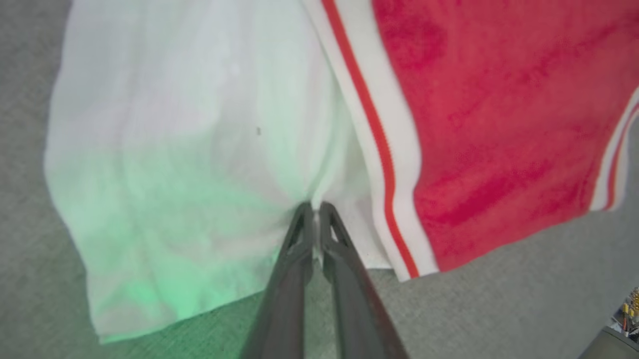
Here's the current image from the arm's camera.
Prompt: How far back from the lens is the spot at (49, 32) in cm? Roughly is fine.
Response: approx. 8 centimeters

